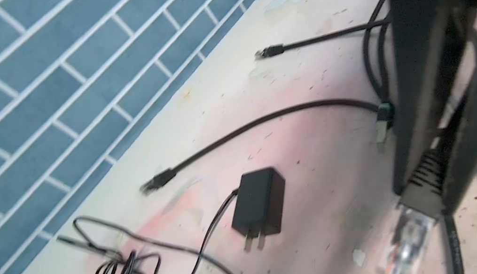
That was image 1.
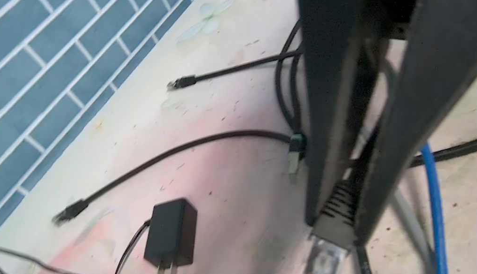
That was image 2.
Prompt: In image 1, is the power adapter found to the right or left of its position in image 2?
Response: right

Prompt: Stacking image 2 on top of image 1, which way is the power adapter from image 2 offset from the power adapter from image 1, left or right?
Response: left

